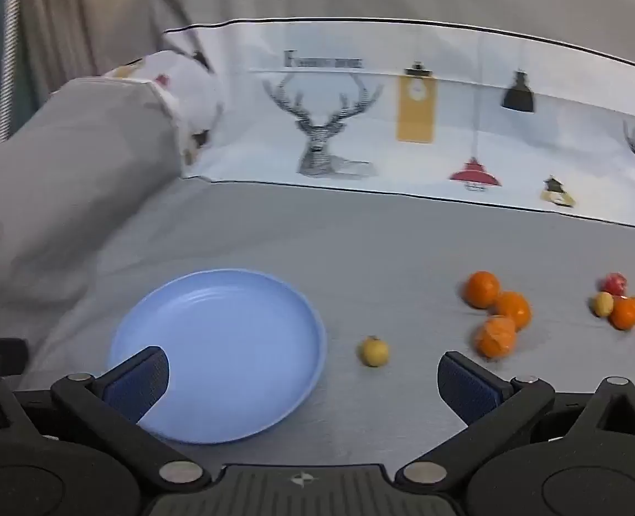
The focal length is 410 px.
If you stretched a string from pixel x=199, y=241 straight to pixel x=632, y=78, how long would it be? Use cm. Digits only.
72.1

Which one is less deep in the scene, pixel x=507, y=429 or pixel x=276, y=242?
pixel x=507, y=429

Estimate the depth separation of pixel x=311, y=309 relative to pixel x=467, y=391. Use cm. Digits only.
27.9

